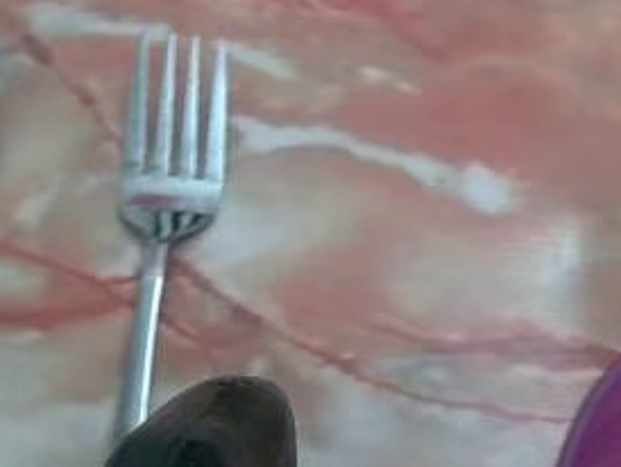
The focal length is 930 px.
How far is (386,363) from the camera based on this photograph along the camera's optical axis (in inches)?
7.99

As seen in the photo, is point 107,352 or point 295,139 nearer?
point 107,352

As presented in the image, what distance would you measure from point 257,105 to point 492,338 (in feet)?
0.292

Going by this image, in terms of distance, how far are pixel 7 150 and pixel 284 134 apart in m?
0.066

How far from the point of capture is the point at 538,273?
22.4 cm

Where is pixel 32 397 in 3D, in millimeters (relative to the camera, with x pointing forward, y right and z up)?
(190, -55, -33)

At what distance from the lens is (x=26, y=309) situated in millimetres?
204

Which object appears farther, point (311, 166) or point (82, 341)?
point (311, 166)

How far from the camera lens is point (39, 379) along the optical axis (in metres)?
0.193

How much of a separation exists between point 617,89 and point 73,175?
15.5cm

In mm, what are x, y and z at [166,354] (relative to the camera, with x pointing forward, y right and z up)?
(199, -30, -26)

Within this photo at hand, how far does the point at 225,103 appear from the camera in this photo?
24.8cm

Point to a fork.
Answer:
[162,239]

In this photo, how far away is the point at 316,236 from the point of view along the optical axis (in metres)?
0.224

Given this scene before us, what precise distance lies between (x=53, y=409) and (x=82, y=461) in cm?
1.3

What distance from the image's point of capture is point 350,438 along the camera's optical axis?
7.48 inches

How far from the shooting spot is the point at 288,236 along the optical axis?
22.3 centimetres

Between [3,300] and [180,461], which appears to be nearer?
[180,461]
